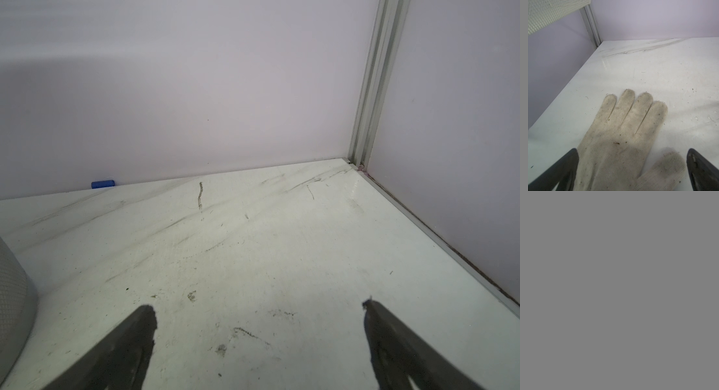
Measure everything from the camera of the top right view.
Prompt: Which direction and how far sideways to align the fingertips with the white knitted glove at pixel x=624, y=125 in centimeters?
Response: 1.4 centimeters left

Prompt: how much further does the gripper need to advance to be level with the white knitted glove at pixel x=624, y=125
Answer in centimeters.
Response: 7.3 centimeters

